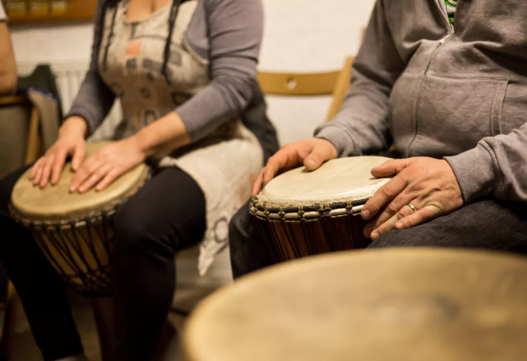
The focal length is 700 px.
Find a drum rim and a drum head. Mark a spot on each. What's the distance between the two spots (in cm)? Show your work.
Drum rim: pixel (75, 216), depth ≈ 161.9 cm
Drum head: pixel (325, 183), depth ≈ 141.0 cm
Difference in the image plane ≈ 56.7 cm
Depth difference = 161.9 - 141.0 = 20.9 cm
Total distance = √(difference in the image plane² + depth difference²) = √(56.7² + 20.9²) = 60.4 cm
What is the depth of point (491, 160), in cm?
127.1
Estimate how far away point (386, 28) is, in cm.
171.8
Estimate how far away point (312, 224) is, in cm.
138.9
